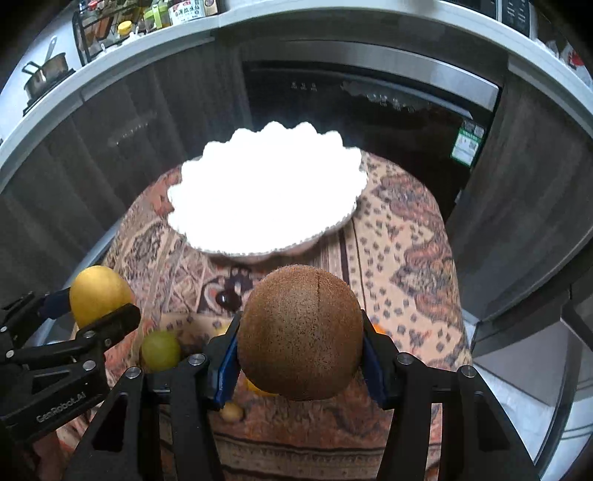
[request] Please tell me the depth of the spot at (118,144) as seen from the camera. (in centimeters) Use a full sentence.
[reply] The camera sees the spot at (118,144) at a depth of 35.4 centimeters.
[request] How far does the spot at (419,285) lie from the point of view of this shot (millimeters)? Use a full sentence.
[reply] The range from the camera to the spot at (419,285) is 256 millimeters.
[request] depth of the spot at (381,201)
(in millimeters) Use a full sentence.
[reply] The camera sees the spot at (381,201) at a depth of 338 millimeters.
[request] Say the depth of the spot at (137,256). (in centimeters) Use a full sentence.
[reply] The distance between the lens and the spot at (137,256) is 31.6 centimeters.
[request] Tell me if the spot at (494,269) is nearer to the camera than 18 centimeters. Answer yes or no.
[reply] no
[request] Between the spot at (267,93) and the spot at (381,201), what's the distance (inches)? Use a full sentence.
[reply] The actual distance between the spot at (267,93) and the spot at (381,201) is close to 16.8 inches.
